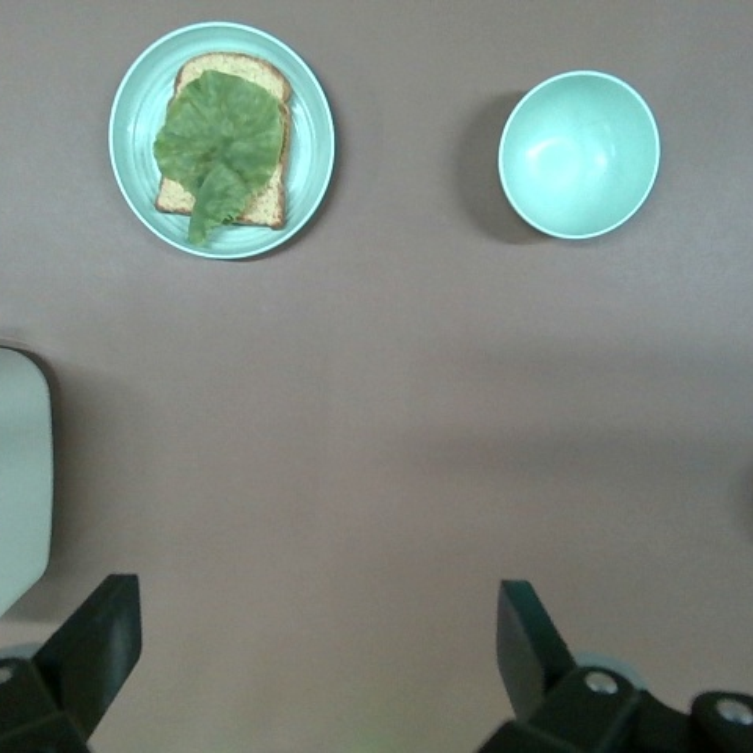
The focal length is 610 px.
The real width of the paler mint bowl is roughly 13 centimetres.
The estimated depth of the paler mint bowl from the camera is 55 centimetres.
